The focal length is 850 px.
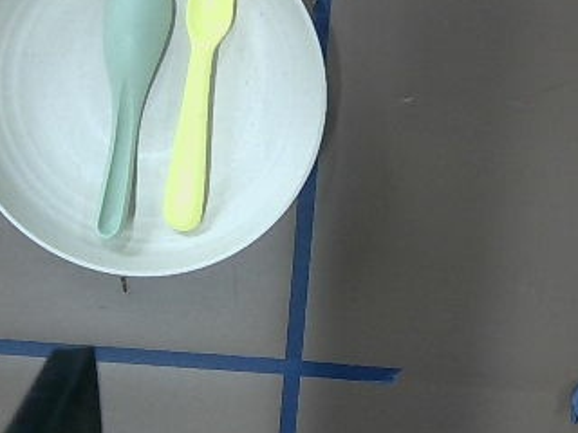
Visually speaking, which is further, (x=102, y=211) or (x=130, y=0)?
(x=102, y=211)

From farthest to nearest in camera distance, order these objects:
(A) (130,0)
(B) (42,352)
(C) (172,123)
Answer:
(B) (42,352) → (C) (172,123) → (A) (130,0)

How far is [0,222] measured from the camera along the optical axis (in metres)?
0.48

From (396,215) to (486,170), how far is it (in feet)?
0.18

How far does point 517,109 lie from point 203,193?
0.18m

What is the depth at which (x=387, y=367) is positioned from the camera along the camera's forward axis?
50.0 cm

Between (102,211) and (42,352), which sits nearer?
(102,211)

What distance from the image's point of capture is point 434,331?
493 mm

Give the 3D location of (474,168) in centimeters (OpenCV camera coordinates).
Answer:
(10.2, -2.7, 46.6)

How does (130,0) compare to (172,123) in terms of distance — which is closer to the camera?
(130,0)

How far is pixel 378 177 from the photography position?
470 mm

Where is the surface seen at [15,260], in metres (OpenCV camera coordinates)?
(-0.158, 0.025, 0.490)

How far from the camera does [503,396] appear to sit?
0.50 m

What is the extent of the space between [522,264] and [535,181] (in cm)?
4.8

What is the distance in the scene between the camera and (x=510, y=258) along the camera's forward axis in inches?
18.89

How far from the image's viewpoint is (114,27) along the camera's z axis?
0.44 metres

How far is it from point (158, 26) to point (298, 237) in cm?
14.1

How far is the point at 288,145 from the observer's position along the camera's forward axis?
0.46 m

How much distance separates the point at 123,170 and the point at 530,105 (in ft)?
0.74

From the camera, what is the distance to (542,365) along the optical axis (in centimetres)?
49.7

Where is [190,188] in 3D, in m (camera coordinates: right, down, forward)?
(-0.053, -0.015, 0.459)

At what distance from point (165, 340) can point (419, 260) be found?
0.509ft

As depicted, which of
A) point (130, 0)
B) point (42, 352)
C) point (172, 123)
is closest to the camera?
point (130, 0)
